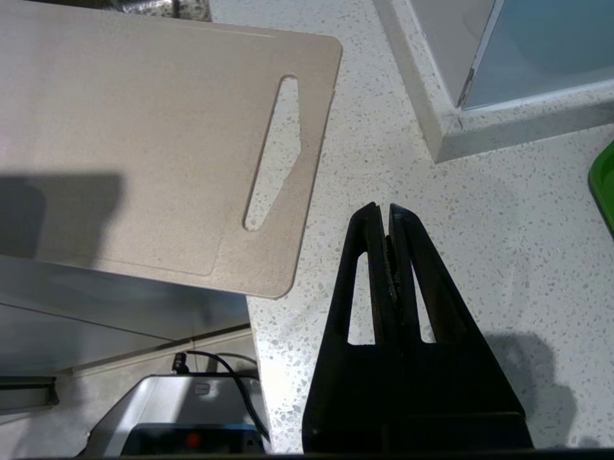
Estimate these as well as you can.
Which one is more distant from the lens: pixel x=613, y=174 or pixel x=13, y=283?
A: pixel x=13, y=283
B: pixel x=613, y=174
A
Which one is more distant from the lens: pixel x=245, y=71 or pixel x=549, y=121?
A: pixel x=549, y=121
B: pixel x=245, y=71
B
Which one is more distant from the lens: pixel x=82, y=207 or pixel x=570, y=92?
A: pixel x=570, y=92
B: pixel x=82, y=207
B
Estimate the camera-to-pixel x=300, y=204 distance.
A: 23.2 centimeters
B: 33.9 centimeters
B
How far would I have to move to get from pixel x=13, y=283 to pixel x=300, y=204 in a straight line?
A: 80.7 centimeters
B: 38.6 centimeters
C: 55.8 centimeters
B
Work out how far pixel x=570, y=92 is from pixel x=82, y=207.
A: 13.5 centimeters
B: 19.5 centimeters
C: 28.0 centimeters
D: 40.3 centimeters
D
